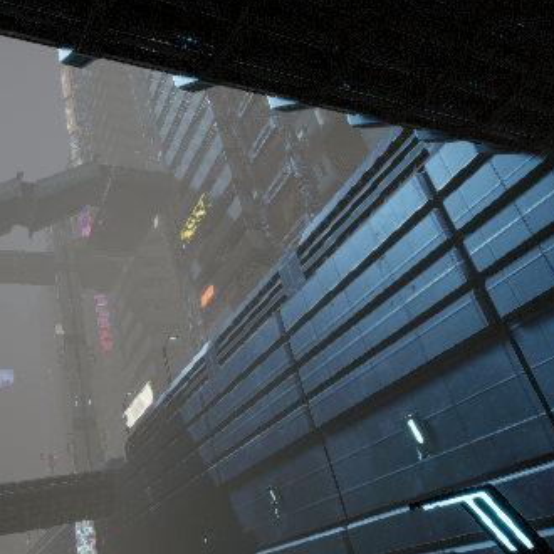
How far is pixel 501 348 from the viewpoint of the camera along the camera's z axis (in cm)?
994

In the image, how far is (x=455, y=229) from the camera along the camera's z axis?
10.7m

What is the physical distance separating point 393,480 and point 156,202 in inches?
1696

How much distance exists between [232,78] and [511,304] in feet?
20.6

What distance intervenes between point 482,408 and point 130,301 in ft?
195

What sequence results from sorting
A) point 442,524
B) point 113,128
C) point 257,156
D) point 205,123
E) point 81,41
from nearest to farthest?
point 81,41
point 442,524
point 257,156
point 205,123
point 113,128

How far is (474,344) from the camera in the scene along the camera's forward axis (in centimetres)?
1040

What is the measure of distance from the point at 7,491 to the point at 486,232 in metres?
26.1

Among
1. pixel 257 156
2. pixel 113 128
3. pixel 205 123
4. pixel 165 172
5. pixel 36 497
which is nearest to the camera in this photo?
pixel 36 497

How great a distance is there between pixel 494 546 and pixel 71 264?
184 ft

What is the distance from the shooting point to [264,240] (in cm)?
3662

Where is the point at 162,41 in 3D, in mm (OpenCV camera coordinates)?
(-1135, -2281, 5281)

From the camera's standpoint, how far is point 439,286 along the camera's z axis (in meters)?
10.9

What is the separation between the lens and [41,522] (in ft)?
86.5

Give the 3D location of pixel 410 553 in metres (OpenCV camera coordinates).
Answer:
(2.80, 5.87, 11.37)

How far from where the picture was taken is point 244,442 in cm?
1710

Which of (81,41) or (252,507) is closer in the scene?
(81,41)

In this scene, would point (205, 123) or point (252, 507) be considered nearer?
point (252, 507)

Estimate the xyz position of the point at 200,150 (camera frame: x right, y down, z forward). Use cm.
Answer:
(-634, -1024, 4383)

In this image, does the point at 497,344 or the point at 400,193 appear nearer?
the point at 497,344

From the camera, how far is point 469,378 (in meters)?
10.4

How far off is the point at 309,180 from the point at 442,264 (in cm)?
2296

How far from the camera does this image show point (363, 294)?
12.6m
